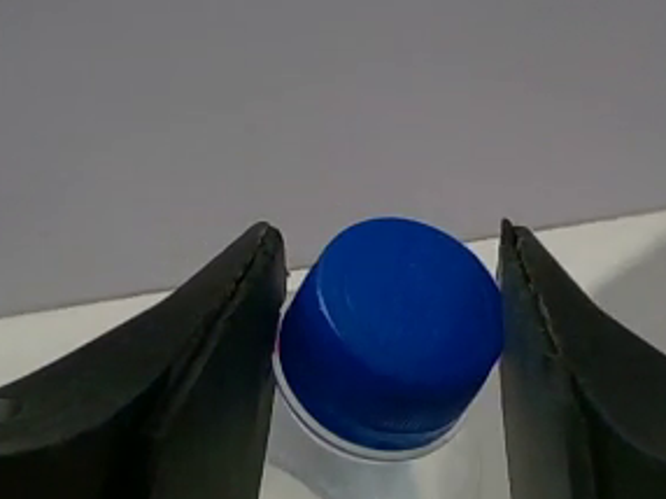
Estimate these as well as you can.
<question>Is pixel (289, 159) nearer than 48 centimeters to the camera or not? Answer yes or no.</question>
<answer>no</answer>
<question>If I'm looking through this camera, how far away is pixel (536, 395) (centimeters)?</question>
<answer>8</answer>
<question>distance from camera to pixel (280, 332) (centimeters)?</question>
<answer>13</answer>
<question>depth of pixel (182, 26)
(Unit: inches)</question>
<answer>22</answer>
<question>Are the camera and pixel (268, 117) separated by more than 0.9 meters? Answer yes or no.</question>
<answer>no</answer>
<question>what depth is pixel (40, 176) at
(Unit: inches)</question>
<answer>27</answer>
